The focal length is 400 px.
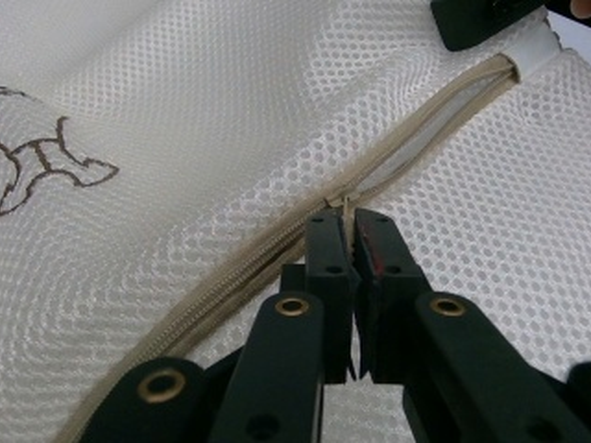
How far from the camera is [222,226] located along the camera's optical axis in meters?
0.114

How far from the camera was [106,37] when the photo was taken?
9.66 inches

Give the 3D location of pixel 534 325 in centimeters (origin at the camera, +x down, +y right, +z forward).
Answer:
(2.9, 6.6, 10.8)

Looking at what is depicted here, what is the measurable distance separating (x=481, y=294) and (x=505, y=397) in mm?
69

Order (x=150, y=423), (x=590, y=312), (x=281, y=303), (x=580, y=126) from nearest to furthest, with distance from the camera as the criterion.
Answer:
(x=150, y=423) < (x=281, y=303) < (x=590, y=312) < (x=580, y=126)

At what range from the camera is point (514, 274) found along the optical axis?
116mm

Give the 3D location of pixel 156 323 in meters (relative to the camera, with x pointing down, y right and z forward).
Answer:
(0.028, -0.037, 0.109)

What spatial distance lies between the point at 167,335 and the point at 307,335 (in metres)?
0.058

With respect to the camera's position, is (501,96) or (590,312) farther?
(501,96)

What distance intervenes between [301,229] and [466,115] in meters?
0.083

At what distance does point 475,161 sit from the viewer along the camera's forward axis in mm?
139

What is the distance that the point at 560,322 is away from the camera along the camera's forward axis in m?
0.110

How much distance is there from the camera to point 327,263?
80 mm

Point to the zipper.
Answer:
(431, 115)

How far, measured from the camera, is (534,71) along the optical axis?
16.5 centimetres

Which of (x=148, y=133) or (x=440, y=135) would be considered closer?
(x=440, y=135)

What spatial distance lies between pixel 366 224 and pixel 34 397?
9.4 cm

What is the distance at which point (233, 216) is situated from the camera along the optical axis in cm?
11.5

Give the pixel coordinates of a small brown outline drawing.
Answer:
[26,146]
